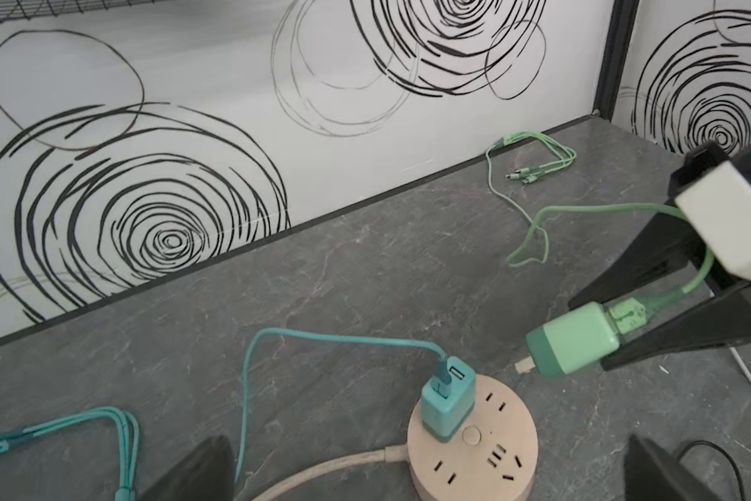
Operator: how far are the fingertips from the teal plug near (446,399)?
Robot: It's 21.8 cm.
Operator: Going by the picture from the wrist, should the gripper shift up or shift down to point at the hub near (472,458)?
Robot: The gripper should go down.
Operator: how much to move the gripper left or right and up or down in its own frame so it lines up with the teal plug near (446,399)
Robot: Move the gripper 1.5 cm to the right and 15.6 cm down.
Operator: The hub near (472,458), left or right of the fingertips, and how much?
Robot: Best guess: 3.5 cm to the right.
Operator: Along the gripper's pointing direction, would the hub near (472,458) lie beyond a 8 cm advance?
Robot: yes
